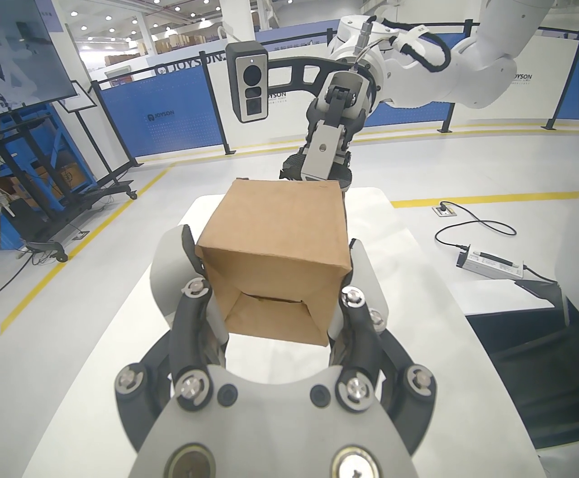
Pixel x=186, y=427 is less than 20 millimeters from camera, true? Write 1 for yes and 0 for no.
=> 0
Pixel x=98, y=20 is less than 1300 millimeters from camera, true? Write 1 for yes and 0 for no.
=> 0
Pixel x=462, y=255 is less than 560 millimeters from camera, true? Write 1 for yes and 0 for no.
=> 0
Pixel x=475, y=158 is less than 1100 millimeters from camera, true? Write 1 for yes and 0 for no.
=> 0
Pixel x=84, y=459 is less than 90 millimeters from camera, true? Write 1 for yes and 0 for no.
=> 0
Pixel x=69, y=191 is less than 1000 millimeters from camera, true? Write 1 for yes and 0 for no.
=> 0
